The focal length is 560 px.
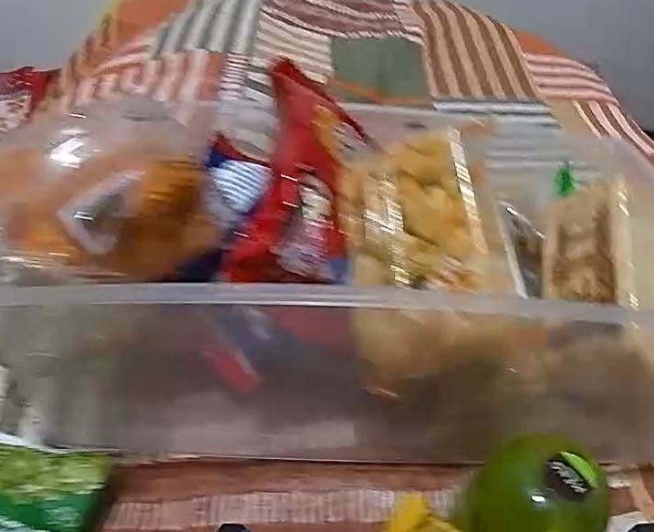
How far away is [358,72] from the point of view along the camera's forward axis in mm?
568

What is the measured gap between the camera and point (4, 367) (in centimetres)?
20.7

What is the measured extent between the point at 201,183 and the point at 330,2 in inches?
22.85

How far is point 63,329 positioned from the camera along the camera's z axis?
0.481 feet

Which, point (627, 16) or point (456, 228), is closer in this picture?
point (456, 228)

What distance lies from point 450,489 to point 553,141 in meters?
0.18

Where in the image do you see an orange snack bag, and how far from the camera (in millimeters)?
[113,197], 150 millimeters

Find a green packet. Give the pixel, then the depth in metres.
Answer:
(31,526), 0.144 metres

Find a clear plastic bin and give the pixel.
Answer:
[350, 380]

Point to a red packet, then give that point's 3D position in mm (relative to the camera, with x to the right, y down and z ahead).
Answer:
(300, 179), at (-9, -28, 178)

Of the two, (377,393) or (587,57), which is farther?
(587,57)

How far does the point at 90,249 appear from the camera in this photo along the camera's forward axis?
0.15 m

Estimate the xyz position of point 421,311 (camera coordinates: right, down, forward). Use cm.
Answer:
(2.4, 1.1, 13.8)

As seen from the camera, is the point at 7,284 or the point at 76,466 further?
the point at 76,466

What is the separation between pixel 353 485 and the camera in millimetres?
172

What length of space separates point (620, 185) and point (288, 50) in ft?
1.45

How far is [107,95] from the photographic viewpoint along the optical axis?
485mm

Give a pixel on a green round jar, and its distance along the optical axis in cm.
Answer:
(537, 503), 13.2 cm

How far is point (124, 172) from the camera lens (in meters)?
0.16

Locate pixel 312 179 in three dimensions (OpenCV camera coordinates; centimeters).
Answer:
(-0.5, -2.8, 18.2)

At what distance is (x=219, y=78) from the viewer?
0.48m

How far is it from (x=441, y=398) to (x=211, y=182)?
10.1cm
